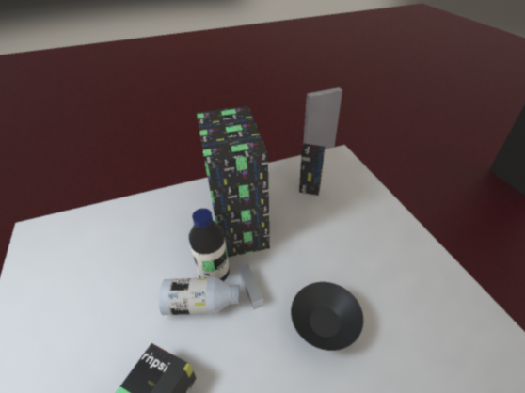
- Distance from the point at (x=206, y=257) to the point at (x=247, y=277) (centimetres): 8.7
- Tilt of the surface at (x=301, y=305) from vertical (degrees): 48
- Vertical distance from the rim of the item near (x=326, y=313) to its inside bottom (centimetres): 2.8
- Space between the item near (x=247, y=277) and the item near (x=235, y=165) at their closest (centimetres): 4.2
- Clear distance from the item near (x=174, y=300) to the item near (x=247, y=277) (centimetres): 1.1
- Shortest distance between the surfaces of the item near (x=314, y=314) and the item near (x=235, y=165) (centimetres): 11.7
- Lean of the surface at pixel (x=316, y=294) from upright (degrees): 49
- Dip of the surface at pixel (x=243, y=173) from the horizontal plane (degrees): 90
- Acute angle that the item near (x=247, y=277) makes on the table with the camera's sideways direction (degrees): 69
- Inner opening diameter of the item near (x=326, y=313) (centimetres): 11.0
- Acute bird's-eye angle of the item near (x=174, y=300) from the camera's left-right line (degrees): 1
